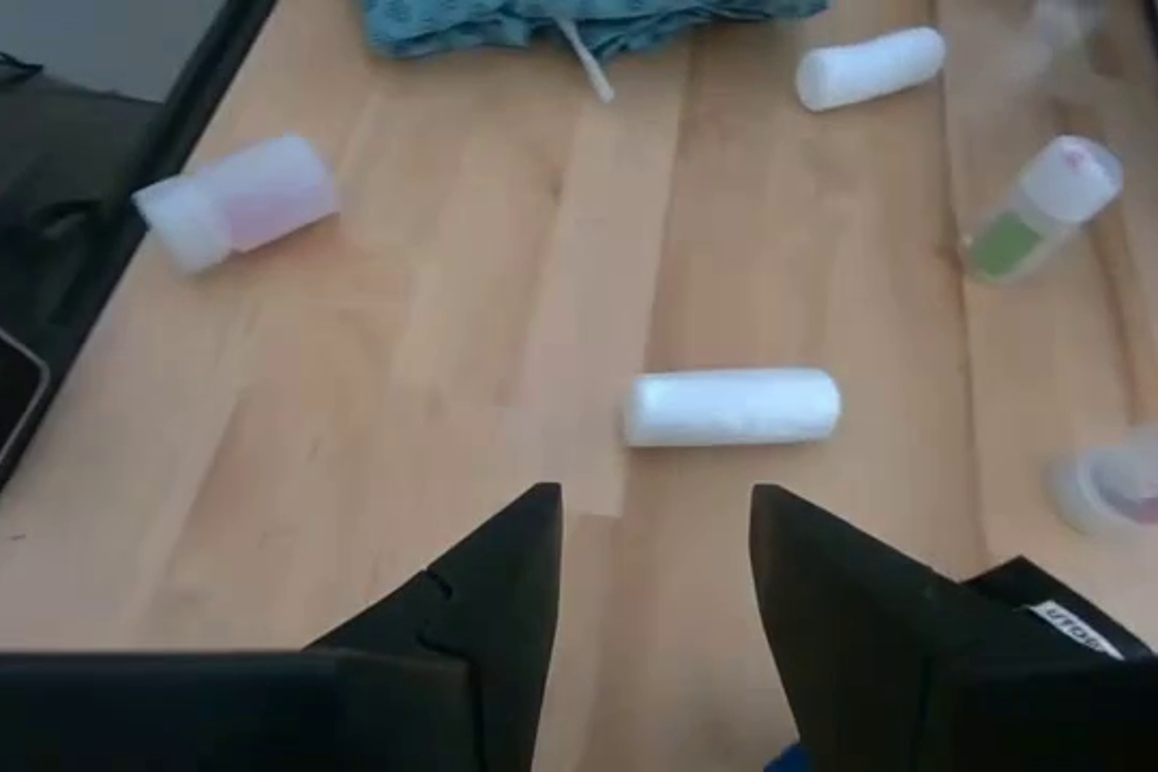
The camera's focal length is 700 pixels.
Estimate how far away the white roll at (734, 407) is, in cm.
25.8
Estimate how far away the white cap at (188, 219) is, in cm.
23.7
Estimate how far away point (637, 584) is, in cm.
23.5
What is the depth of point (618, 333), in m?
0.274
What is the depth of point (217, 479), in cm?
22.9
